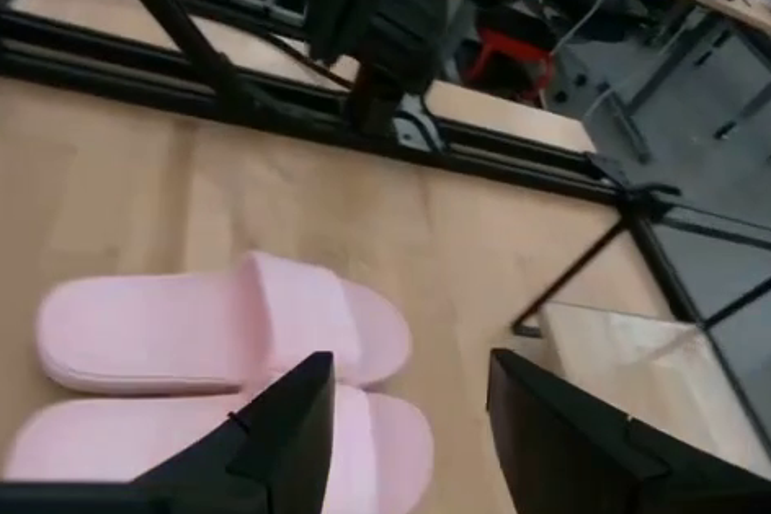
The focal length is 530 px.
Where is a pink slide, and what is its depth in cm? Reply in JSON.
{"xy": [147, 335], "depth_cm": 33.9}
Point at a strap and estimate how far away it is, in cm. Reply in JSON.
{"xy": [311, 325], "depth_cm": 35.0}
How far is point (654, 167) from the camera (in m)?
2.75
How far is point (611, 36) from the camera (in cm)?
264.7
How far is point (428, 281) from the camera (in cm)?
49.5
